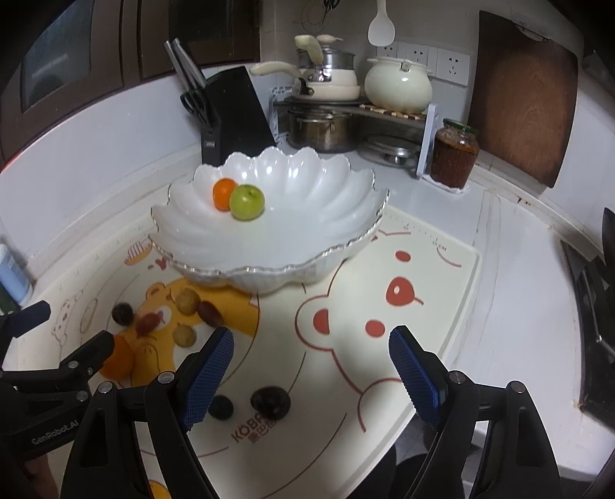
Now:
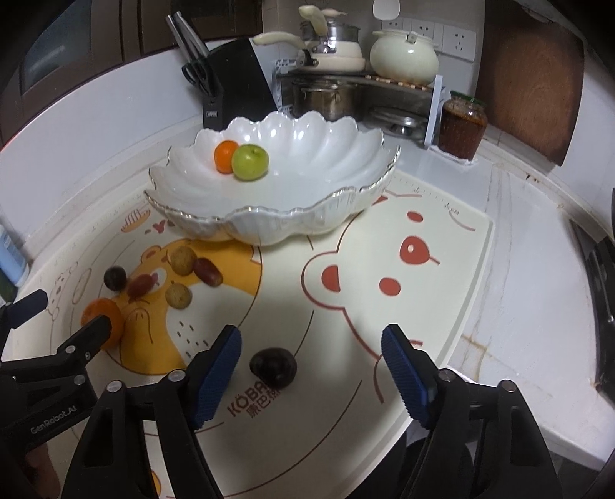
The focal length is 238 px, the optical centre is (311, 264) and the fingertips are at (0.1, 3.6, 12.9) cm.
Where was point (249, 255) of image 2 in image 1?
[247, 299]
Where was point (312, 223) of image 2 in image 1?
[304, 274]
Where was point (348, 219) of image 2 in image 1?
[339, 264]
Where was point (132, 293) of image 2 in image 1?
[139, 329]
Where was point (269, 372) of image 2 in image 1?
[267, 407]
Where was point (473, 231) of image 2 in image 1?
[459, 267]
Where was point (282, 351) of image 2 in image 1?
[278, 390]
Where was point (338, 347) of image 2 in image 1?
[327, 384]
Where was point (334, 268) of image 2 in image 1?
[325, 312]
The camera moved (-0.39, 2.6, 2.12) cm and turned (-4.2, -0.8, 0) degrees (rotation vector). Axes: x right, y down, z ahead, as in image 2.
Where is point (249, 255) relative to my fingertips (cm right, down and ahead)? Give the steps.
Match in image 1: (247, 299)
Lens distortion: small
Corrected for the turn = (247, 299) rotated by (4.2, 0.8, 0) degrees = (251, 281)
Shift in y = 281 - 255 = 26 px
Pixels from centre = 281 - 264 = 17 px
Depth = (focal length * move down - pixels from centre * move ahead) / shift = (238 * 2.6 - 17 * 2.12) / 26 = (618.8 - 36.04) / 26 = 582.76 / 26 = 22.4 cm
Right of the camera ~ -6.0 cm
Down from the camera ~ -0.8 cm
Offset = (right, down, depth) - fingertips = (-6.0, -0.8, 22.4) - (0.1, 3.6, 12.9) = (-6.1, -4.4, 9.5) cm
Between the fingers? no
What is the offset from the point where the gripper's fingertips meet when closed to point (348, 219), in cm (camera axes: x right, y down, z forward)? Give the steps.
Match in image 1: (339, 264)
Lens distortion: too large to triangulate
Depth by eye ~ 25.2 cm
Right of the camera ~ 4.1 cm
Down from the camera ~ -4.9 cm
Offset = (right, down, depth) - fingertips = (4.1, -4.9, 25.2) - (0.1, 3.6, 12.9) = (4.0, -8.5, 12.3) cm
Between the fingers? no
